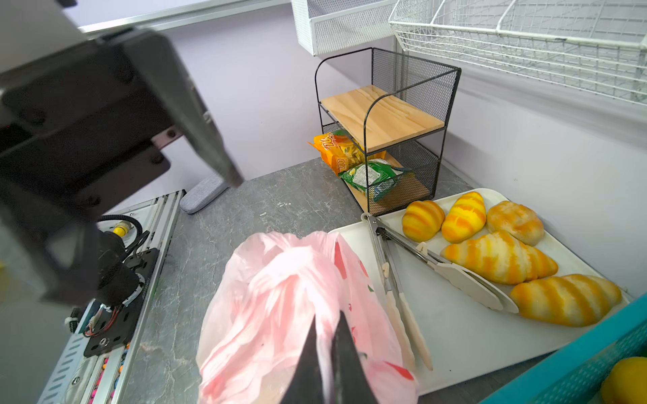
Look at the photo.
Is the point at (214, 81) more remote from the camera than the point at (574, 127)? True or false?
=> true
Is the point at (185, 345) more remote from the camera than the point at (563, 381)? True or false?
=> true
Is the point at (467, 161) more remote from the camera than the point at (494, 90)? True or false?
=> true
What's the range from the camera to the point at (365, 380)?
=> 6.0 centimetres
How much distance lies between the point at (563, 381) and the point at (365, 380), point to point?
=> 26.5 centimetres
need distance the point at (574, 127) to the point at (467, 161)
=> 21.6 centimetres
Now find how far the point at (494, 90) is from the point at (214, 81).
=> 62.6 centimetres
